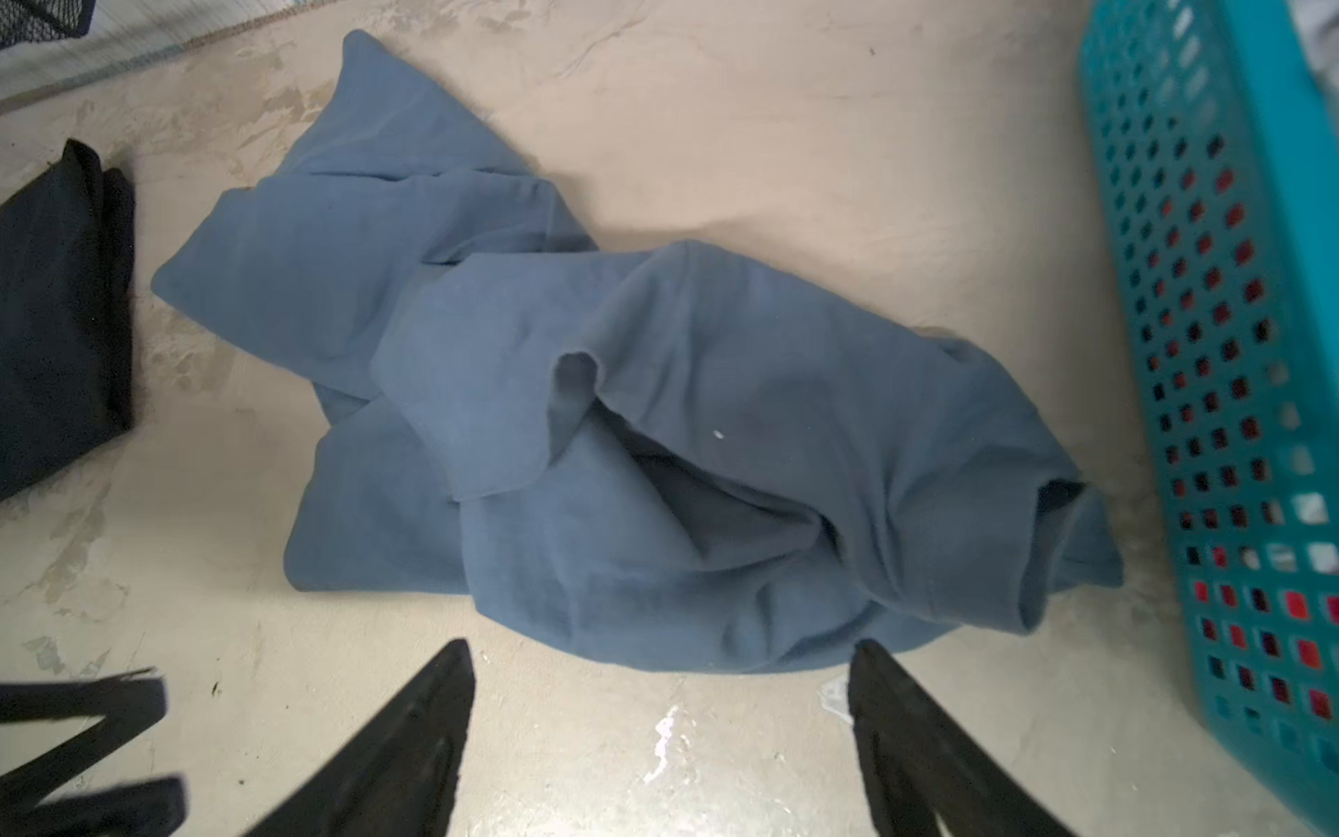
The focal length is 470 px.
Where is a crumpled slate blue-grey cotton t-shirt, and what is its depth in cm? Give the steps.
Location: (653, 434)
Edges: (531, 638), (729, 252)
Size in the image = √((729 − 531)² + (638 − 252)²) = 434 px
Real size ≈ 16.7 cm
Distance from the camera = focal length × real size / size in the image = 470 × 16.7 / 434 = 18.1 cm
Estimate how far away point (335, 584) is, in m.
0.24
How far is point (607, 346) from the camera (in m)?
0.15
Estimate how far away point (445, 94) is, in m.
0.30
